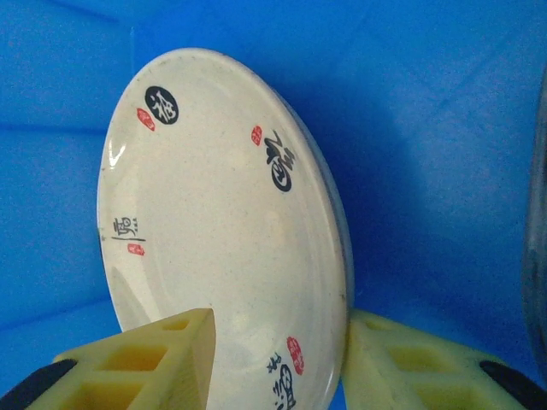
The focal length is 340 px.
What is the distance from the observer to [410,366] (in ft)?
0.236

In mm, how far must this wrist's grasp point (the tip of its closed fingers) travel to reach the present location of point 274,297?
22

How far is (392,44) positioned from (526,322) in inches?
3.05

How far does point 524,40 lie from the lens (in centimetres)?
7.3

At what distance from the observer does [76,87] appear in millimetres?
167

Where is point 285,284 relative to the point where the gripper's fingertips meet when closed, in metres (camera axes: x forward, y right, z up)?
(0.016, 0.003, 0.008)

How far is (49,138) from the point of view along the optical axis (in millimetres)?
163

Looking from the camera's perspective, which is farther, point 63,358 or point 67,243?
point 67,243

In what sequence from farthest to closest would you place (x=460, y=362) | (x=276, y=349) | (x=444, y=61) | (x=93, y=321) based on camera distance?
(x=93, y=321) → (x=276, y=349) → (x=444, y=61) → (x=460, y=362)

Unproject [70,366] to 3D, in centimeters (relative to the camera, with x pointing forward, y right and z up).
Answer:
(6.2, -3.7, -3.0)

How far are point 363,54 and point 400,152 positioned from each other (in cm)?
3.1

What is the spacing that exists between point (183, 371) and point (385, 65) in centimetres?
9.2

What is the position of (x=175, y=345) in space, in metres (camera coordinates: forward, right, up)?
(0.070, -0.020, -0.029)

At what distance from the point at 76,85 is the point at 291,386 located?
0.553 ft

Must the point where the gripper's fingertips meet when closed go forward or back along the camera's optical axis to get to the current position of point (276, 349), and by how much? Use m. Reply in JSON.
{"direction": "forward", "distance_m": 0.021}

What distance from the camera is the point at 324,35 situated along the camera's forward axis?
10.4 cm

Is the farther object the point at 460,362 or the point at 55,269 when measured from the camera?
the point at 55,269

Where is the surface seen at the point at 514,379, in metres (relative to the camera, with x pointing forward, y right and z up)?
(0.058, 0.042, -0.030)

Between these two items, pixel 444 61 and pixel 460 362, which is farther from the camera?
pixel 444 61

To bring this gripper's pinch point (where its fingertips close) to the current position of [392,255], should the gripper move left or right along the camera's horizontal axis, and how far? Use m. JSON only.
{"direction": "right", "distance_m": 0.034}

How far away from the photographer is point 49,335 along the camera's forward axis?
0.562 ft

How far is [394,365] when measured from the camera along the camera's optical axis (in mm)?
63

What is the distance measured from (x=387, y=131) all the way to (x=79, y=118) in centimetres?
15.3

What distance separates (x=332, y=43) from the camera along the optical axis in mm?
103

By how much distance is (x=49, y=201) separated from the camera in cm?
16.7

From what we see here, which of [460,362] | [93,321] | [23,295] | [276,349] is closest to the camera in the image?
[460,362]

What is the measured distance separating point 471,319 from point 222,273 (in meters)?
0.087
